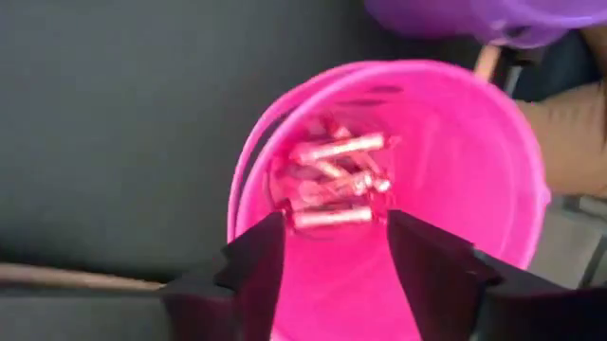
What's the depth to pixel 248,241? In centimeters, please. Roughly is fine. approx. 8 cm
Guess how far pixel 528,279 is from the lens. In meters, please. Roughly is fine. approx. 0.06 m
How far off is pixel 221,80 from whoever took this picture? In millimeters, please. approx. 214 mm
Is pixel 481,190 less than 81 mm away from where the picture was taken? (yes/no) no
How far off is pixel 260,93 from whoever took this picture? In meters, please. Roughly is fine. approx. 0.22 m
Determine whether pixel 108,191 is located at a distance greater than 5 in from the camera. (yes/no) yes
